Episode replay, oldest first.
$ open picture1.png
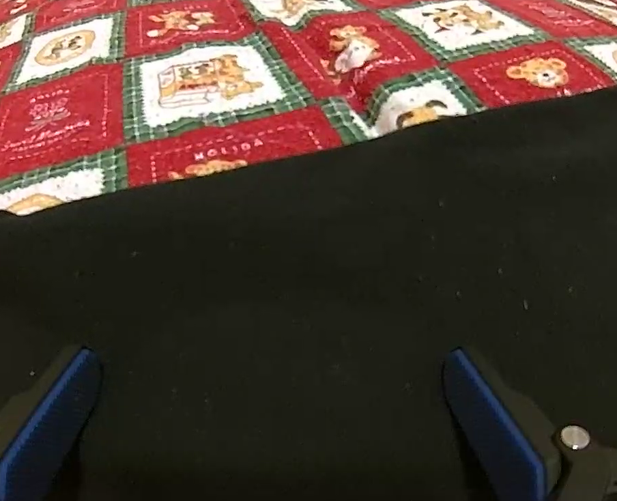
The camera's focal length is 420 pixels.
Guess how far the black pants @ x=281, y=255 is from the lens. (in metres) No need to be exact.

0.12m

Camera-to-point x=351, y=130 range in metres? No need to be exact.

0.19m

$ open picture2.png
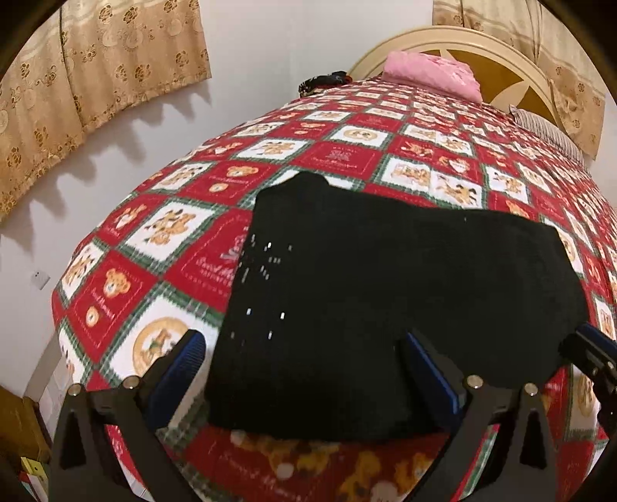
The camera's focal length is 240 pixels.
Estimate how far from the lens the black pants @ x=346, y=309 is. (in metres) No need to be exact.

0.12m

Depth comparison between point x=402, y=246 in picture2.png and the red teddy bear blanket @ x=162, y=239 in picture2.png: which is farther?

The red teddy bear blanket @ x=162, y=239 in picture2.png

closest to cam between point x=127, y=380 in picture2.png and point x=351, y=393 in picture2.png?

Point x=127, y=380 in picture2.png

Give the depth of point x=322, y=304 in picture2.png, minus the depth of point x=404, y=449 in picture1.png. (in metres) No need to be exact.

0.03m

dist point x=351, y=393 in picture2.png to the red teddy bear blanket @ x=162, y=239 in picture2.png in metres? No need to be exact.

0.21m

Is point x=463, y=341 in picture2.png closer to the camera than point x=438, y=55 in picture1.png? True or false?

True

